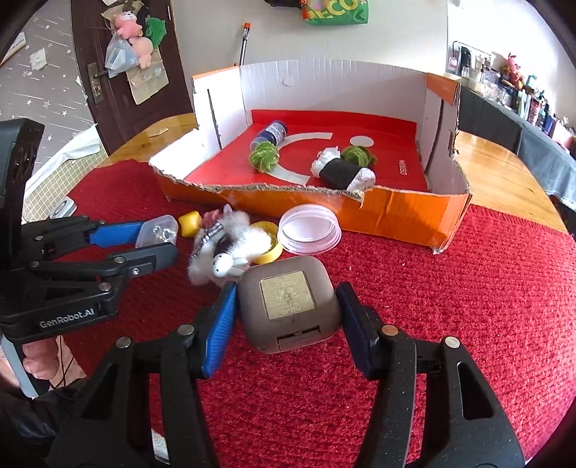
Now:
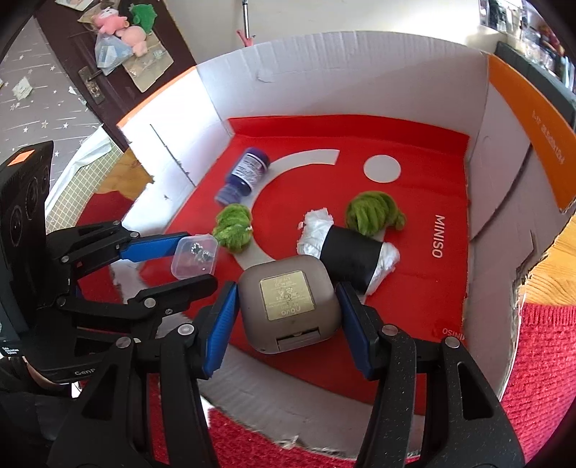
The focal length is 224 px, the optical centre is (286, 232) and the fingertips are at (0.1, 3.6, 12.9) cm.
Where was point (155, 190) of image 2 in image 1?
[197, 136]
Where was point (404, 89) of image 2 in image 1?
[377, 95]
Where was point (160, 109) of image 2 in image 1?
[214, 84]
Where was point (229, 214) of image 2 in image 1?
[264, 145]
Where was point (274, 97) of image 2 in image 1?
[291, 96]
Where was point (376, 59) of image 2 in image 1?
[361, 77]
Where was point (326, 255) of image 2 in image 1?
[329, 167]
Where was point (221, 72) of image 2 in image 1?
[256, 74]
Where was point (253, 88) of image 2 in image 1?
[277, 89]
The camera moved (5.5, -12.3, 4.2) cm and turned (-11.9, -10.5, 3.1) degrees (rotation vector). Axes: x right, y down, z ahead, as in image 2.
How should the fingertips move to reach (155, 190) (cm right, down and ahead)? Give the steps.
Same point in image 1: (197, 136)
Lens distortion: too large to triangulate
Depth ≈ 19.2 cm
Right of the camera ≈ -13.0 cm
Down from the camera ≈ -4.1 cm
From the fingertips = (right, down, depth) − fingertips = (-13.0, -4.1, 19.2) − (0.1, 3.6, 12.9) = (-13.1, -7.7, 6.3) cm
Between the fingers? no
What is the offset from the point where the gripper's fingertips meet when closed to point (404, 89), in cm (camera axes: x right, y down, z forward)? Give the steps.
Same point in image 1: (377, 95)
Lens distortion: too large to triangulate
Depth ≈ 13.5 cm
Right of the camera ≈ 9.6 cm
Down from the camera ≈ -11.5 cm
From the fingertips = (right, down, depth) − fingertips = (9.6, -11.5, 13.5) − (0.1, 3.6, 12.9) = (9.5, -15.1, 0.6) cm
Between the fingers? no
